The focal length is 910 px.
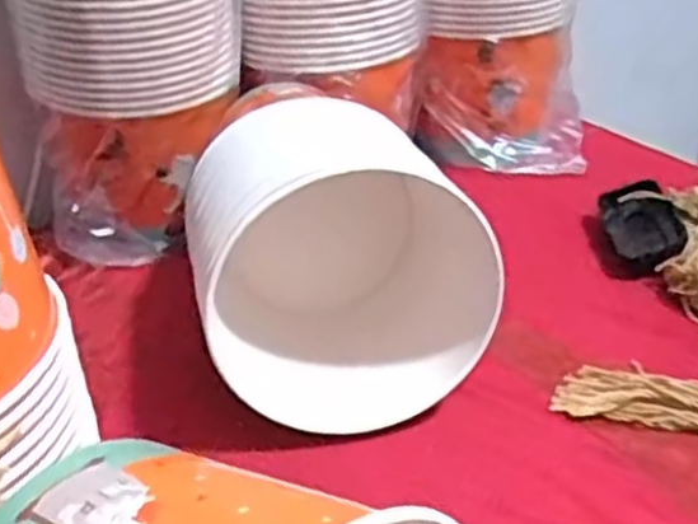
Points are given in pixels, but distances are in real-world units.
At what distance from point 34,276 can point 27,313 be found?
2.2 centimetres

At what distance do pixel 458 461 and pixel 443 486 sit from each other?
0.02 m

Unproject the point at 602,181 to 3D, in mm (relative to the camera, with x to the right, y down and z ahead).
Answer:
(232, -74, 831)

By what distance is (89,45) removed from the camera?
0.67 metres

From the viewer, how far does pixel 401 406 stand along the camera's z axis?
1.771ft

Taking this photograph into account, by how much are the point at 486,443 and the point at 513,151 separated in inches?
16.05

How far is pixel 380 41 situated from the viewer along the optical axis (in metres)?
0.76

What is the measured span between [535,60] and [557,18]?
4.1cm

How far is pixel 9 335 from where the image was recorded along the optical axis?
357 mm

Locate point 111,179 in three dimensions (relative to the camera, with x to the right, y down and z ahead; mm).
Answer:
(-190, -66, 728)

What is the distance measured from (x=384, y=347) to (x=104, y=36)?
0.31 metres

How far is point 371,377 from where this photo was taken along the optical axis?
0.56m

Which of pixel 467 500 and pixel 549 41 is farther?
pixel 549 41

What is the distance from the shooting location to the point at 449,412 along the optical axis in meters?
0.55

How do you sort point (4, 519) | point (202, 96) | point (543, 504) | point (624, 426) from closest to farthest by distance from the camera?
point (4, 519) < point (543, 504) < point (624, 426) < point (202, 96)

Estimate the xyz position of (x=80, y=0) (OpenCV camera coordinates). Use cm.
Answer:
(-19.4, -18.9, 65.8)

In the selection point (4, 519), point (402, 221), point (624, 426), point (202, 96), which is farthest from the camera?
point (202, 96)

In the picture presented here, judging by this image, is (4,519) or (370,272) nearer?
(4,519)

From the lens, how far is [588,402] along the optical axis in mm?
553

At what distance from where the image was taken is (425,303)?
63.9 cm

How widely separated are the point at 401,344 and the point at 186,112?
0.808ft

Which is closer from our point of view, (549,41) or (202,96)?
(202,96)

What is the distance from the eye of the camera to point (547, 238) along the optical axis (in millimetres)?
751
